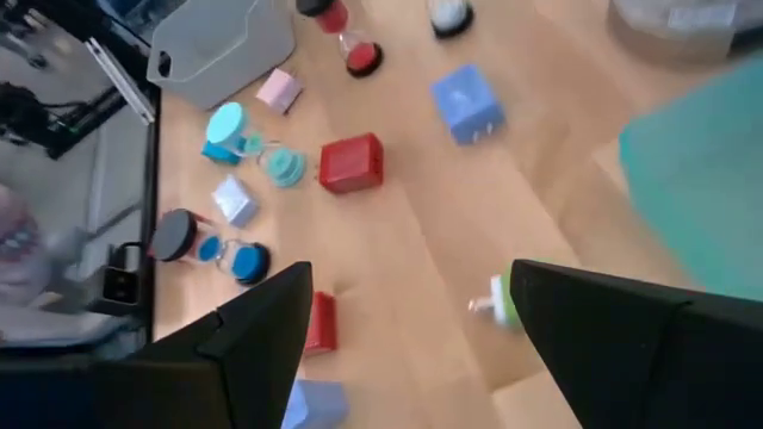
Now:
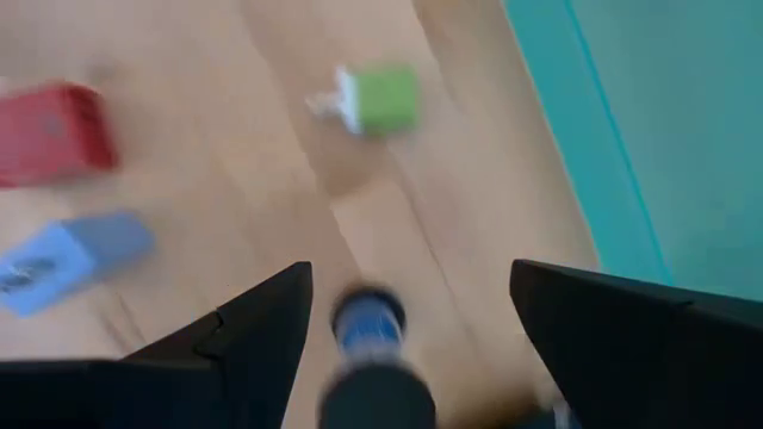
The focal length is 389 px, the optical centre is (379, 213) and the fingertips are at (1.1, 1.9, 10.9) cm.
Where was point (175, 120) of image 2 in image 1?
[379, 318]
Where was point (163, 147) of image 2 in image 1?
[368, 336]
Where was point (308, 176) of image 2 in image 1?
[470, 365]
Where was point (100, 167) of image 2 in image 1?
[327, 348]
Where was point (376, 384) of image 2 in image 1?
out of view
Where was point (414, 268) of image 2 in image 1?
out of view
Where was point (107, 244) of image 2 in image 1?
[320, 407]
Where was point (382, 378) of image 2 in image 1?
out of view
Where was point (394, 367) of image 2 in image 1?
out of view
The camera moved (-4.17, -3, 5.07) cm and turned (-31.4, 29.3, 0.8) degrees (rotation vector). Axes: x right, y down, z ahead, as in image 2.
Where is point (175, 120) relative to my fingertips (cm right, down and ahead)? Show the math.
Match in image 1: (379, 318)
Lens distortion: small
Corrected for the turn = (379, 318) rotated by (31.4, -29.3, -0.8) degrees = (154, 95)
Disparity in y = 95 - 120 = -25 px
Pixels from centre = 95 - 213 = -118 px
Depth = (focal length * move down - pixels from centre * move ahead) / disparity = (389 * (-3) - (-118) * 5.07) / (-25) = (-1167 - (-598.26)) / (-25) = -568.74 / (-25) = 22.7 cm
Right of the camera = (x - centre x) * depth / focal length = (175 - 379) * 22.7 / 389 = -11.9 cm
Down from the camera = (y - centre y) * depth / focal length = (120 - 213) * 22.7 / 389 = -5.4 cm
From the fingertips = (right, down, depth) - fingertips = (-11.9, -5.4, 22.7) - (1.1, 1.9, 10.9) = (-13.0, -7.3, 11.8) cm
Between the fingers? no
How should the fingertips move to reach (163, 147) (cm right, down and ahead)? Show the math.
Match in image 1: (368, 336)
Lens distortion: small
Corrected for the turn = (368, 336) rotated by (31.4, -29.3, -0.8) degrees = (143, 116)
Disparity in y = 116 - 147 = -31 px
Pixels from centre = 116 - 213 = -97 px
Depth = (focal length * move down - pixels from centre * move ahead) / disparity = (389 * (-3) - (-97) * 5.07) / (-31) = (-1167 - (-491.79)) / (-31) = -675.21 / (-31) = 21.8 cm
Right of the camera ~ -12.2 cm
Down from the camera ~ -3.8 cm
From the fingertips = (right, down, depth) - fingertips = (-12.2, -3.8, 21.8) - (1.1, 1.9, 10.9) = (-13.3, -5.7, 10.9) cm
Between the fingers? no
